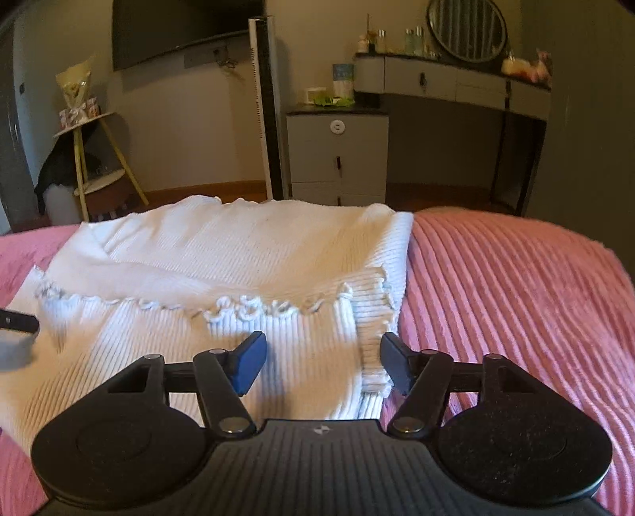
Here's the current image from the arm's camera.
What's the camera's distance to the grey bedside cabinet located at column 337, row 155 in centimeters?
I'd estimate 109.3 centimetres.
how far is it the grey bedside cabinet located at column 337, row 155 to the white tower fan located at column 266, row 107
Measure in centimeters.
Approximately 40.2 centimetres.
Looking at this photo, would you say the yellow-legged shelf stand located at column 101, row 182 is nearer to the camera than the white tower fan located at column 266, row 107? Write 1 for yes and 0 for no.
0
Estimate the depth separation of the spot at column 191, row 139 relative to the spot at column 482, row 252. Measure in centimeters.
125.3 centimetres.
Is the spot at column 223, row 234 further back in the scene than the spot at column 254, row 174? Write 1 for yes and 0 for no.
0
